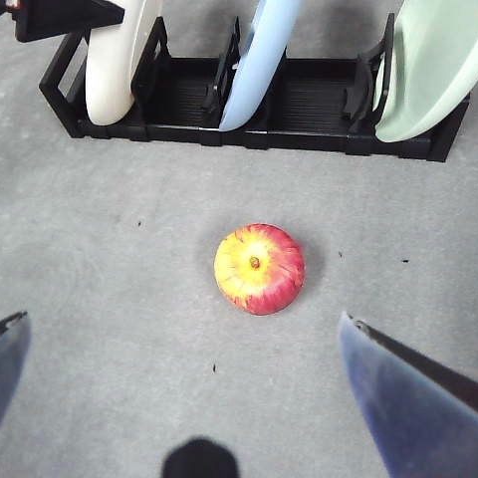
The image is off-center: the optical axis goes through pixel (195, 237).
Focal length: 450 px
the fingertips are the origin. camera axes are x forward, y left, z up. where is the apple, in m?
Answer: (0.211, -0.049, 0.002)
